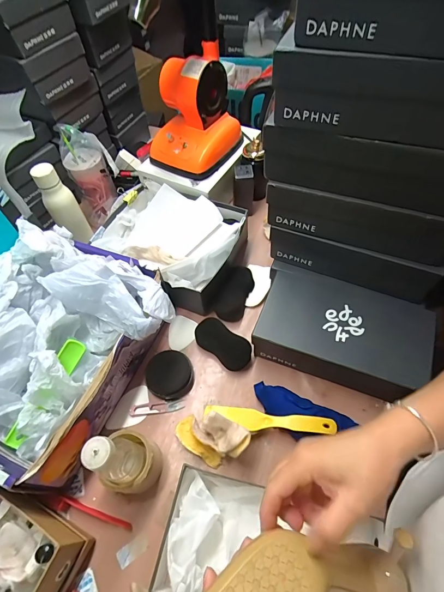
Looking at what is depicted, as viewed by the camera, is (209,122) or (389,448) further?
(209,122)

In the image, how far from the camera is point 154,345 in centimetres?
68.5

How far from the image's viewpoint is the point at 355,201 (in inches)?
19.42

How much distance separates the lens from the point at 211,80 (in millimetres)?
749

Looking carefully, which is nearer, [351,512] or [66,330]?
[351,512]

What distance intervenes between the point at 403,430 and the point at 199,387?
418mm

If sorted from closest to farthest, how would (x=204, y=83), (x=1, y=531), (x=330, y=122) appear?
(x=330, y=122) → (x=1, y=531) → (x=204, y=83)

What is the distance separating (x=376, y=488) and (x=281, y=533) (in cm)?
9.3

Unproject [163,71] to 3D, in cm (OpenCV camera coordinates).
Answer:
(-13.2, -50.7, 73.3)

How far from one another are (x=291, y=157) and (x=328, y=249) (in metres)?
0.185

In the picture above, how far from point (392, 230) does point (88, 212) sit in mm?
748

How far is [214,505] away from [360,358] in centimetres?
32.6

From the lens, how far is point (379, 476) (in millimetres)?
266

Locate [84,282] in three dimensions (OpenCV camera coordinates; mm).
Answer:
(-218, -21, 514)

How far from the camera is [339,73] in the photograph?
0.381m

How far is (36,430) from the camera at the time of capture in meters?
0.505

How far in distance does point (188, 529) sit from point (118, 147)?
975 millimetres

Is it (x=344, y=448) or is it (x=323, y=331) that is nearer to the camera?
(x=344, y=448)

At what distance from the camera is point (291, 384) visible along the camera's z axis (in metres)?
0.629

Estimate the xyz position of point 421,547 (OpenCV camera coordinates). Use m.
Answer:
(0.189, 0.238, 0.307)

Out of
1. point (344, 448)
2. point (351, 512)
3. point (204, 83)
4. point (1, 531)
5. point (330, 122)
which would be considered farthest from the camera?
point (204, 83)

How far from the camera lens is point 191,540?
0.440 metres

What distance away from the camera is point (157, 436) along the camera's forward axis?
59.7 centimetres
